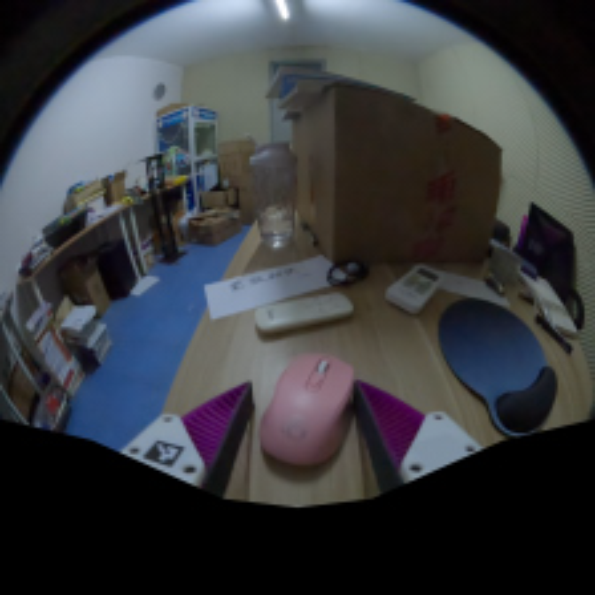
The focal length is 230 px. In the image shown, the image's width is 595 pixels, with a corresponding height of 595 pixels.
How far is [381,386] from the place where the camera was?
202 mm

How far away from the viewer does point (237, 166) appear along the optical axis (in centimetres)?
267.3

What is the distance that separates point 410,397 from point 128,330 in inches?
66.63

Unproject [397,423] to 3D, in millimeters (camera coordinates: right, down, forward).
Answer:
(52, 67, 101)

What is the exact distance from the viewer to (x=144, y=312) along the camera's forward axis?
145.6 centimetres

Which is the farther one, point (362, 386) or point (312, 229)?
point (312, 229)

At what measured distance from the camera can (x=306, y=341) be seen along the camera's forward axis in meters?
0.257

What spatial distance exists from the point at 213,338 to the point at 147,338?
51.94 inches

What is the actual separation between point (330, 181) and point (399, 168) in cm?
11.6

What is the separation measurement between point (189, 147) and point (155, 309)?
2.170 metres

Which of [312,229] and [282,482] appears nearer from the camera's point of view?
[282,482]

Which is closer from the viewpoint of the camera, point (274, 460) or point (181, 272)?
point (274, 460)

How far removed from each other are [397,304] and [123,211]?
2.219m

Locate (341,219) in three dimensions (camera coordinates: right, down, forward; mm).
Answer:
(69, -123, 350)

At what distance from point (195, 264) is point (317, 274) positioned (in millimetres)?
1970

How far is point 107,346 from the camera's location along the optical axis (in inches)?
43.10

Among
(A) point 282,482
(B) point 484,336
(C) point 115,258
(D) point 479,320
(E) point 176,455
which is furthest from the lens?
(C) point 115,258

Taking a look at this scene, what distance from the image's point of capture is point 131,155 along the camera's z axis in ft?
6.009

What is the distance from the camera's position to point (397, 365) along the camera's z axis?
0.726 feet

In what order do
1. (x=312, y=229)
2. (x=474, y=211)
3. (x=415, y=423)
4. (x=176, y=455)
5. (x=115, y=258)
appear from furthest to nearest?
(x=115, y=258), (x=312, y=229), (x=474, y=211), (x=415, y=423), (x=176, y=455)

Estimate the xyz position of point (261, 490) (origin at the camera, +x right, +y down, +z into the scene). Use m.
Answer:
(-0.027, 0.144, 0.125)

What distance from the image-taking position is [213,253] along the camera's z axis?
223.1 centimetres

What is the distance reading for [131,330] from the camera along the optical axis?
1.290 meters
